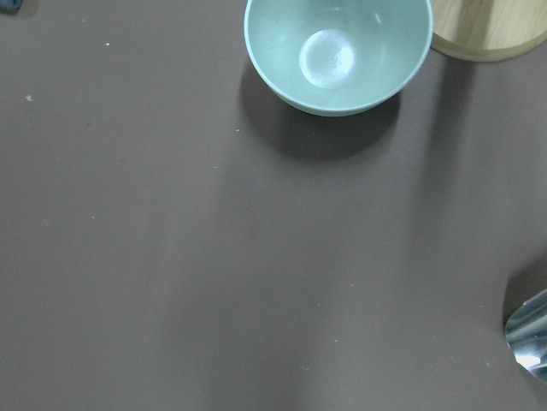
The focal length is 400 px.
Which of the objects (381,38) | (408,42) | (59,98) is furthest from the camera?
(59,98)

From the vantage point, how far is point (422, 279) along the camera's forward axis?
31.0cm

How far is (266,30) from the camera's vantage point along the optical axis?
310mm

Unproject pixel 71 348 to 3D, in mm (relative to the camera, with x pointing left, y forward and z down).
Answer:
(166, 322, 118)

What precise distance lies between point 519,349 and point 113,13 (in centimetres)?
43.7

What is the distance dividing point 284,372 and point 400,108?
0.233 m

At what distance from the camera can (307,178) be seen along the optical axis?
32.7 cm

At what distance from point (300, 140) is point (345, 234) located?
0.086 m

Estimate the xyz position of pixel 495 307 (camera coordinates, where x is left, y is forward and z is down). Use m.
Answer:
(-0.170, 0.303, 0.080)

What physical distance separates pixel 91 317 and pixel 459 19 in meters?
0.391

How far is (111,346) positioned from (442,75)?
0.352m

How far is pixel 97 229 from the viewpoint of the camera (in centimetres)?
33.3

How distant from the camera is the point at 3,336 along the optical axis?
0.327 m

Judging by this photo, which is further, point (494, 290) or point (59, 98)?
point (59, 98)

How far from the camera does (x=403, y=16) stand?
30.3 centimetres

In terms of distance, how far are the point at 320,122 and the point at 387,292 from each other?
0.485 ft

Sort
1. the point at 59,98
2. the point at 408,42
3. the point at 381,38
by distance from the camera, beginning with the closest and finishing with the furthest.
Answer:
the point at 408,42
the point at 381,38
the point at 59,98

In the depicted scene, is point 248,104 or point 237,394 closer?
point 237,394

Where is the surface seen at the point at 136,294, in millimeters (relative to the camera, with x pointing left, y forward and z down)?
(113, 324, 74)

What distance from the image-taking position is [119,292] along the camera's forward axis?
325 mm

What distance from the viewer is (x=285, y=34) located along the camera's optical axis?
326mm

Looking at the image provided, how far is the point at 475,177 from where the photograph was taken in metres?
0.317

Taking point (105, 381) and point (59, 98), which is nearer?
point (105, 381)
